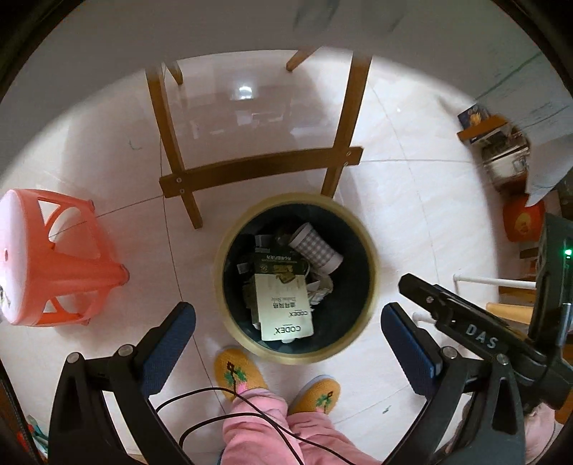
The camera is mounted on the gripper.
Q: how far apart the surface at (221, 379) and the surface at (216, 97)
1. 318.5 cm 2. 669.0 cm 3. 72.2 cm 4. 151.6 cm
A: 3. 72.2 cm
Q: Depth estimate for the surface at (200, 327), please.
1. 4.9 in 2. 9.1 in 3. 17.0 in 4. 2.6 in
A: 3. 17.0 in
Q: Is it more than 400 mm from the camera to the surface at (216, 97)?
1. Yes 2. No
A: 1. Yes
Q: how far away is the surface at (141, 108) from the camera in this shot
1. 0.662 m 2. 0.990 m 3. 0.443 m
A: 3. 0.443 m
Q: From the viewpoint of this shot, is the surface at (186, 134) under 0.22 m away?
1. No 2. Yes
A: 1. No
